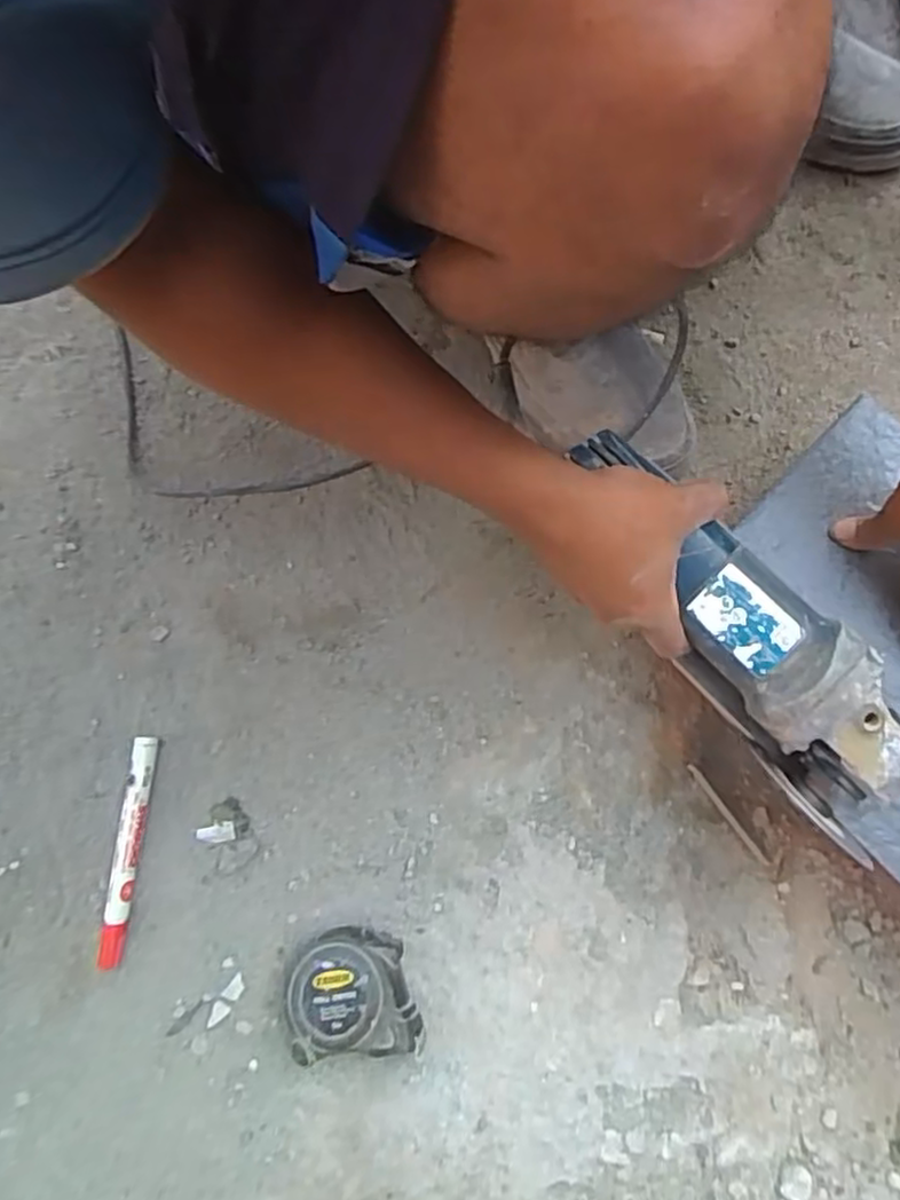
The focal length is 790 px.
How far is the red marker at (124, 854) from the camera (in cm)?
53.6
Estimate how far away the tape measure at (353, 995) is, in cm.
49.8
